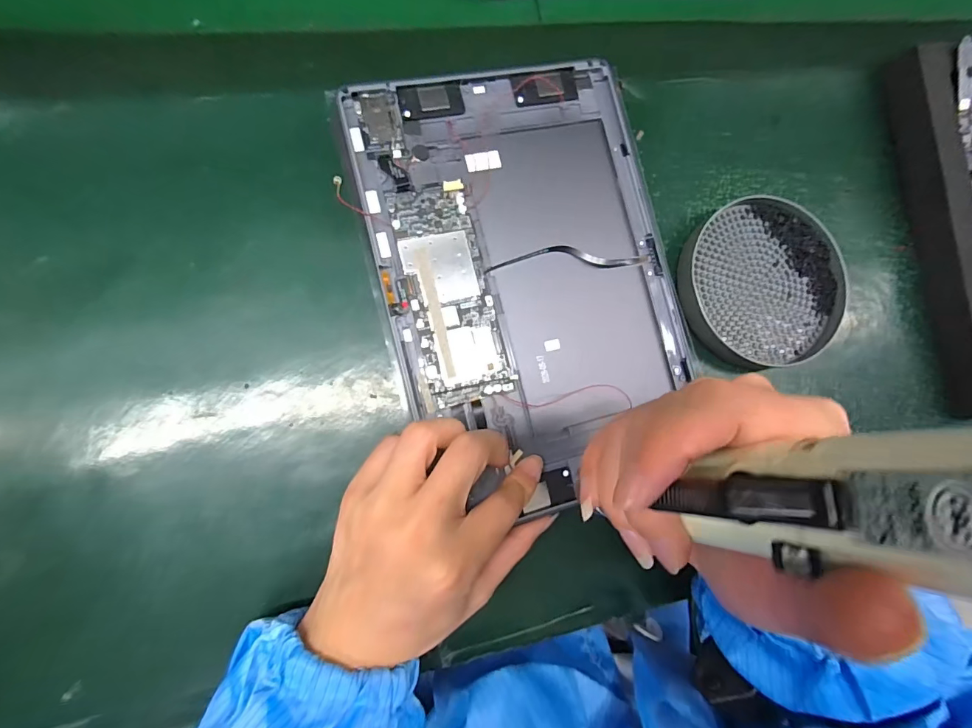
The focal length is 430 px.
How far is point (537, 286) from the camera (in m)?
0.246
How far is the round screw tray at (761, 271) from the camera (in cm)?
29.6
